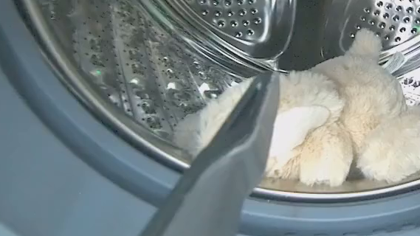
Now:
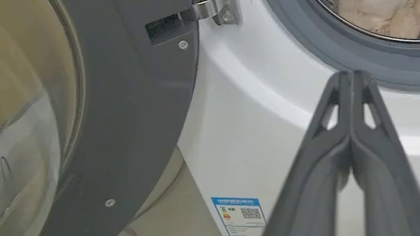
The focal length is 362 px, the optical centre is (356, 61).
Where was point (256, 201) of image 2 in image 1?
out of view
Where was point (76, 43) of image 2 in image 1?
out of view
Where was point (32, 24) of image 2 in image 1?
out of view
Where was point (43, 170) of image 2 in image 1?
out of view
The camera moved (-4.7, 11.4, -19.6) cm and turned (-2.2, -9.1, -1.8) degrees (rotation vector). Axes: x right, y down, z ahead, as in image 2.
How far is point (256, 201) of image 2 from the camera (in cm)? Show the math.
Same point in image 1: out of view, so can't triangulate
Estimated depth ≈ 50.0 cm
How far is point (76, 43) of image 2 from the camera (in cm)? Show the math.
Same point in image 1: out of view, so can't triangulate
Estimated depth ≈ 24.9 cm
